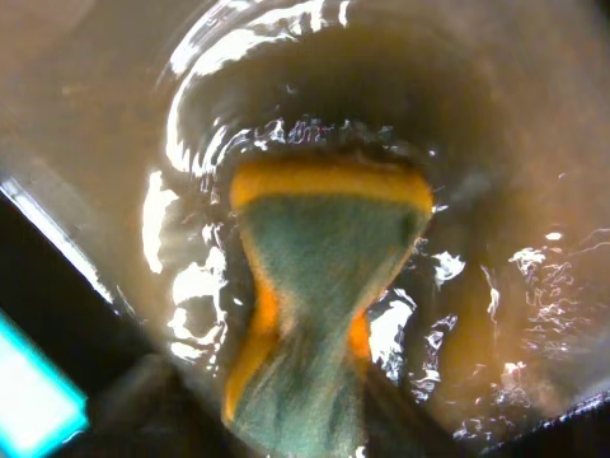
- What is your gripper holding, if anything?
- It appears to be pinching a sponge.
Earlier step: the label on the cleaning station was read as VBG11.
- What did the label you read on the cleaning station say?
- VBG11
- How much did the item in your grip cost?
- Can't tell from the photo.
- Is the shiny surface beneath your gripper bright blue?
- No, the shiny surface is brownish.
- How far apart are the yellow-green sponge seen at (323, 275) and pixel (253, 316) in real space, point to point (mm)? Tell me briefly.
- Just about 41 millimetres.
